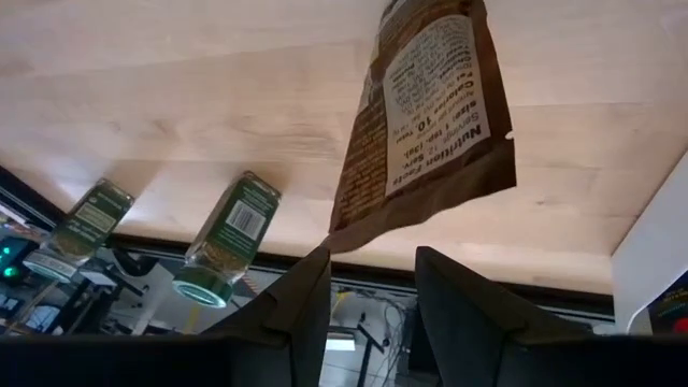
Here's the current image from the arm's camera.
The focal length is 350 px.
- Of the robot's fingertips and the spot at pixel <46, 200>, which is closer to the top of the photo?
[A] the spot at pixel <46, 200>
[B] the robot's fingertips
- A
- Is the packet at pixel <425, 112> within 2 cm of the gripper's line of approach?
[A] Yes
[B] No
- B
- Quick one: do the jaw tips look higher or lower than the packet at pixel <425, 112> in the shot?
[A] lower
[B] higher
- A
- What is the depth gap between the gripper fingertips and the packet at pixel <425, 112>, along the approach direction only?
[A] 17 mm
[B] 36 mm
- A
